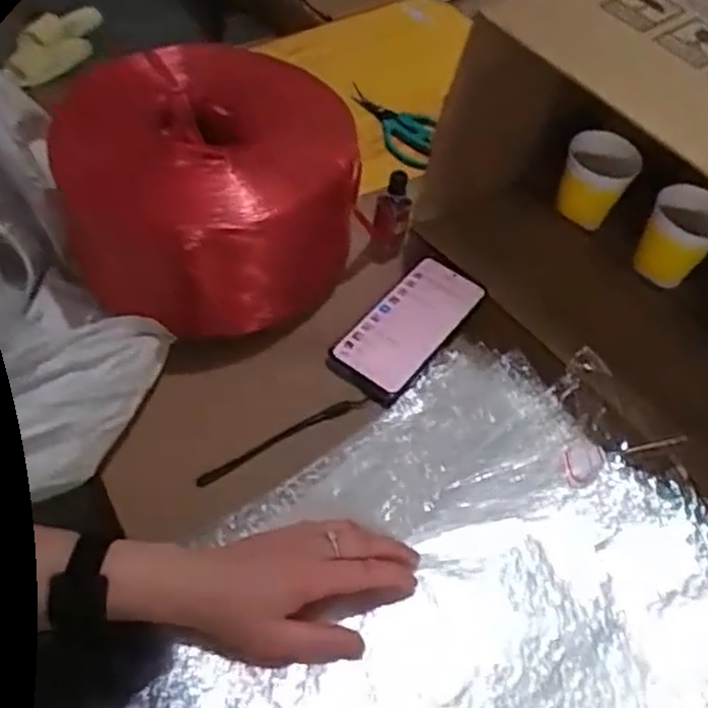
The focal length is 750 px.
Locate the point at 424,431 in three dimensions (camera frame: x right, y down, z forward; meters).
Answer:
(0.056, 0.062, 0.594)

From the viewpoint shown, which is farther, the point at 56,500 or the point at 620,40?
the point at 620,40

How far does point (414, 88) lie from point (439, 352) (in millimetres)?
776

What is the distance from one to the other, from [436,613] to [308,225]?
314 mm

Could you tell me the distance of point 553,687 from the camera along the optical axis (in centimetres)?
51.9

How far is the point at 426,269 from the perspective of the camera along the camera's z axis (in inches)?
28.60

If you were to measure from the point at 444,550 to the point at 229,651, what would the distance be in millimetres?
173

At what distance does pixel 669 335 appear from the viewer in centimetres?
78.7

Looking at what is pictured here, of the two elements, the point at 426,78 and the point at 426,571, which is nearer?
the point at 426,571

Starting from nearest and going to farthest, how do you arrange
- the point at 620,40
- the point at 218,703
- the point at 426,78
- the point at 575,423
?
the point at 218,703 → the point at 575,423 → the point at 620,40 → the point at 426,78

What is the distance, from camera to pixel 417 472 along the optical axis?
586mm

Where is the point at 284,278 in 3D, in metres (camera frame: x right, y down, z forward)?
(-0.060, -0.065, 0.645)

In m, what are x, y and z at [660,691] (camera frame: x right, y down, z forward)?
(0.214, 0.235, 0.522)

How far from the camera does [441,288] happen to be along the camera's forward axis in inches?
28.29

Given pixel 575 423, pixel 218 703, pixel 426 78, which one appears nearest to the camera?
pixel 218 703

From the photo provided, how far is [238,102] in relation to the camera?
0.676 m

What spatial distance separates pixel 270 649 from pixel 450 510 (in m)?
0.174

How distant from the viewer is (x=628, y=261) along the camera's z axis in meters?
0.777

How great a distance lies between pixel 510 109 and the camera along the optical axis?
63.4 cm

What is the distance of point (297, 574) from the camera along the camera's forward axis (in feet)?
1.678

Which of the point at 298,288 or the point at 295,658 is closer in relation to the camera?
the point at 295,658

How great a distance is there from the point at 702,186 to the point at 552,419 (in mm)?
282

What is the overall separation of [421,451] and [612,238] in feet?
1.114
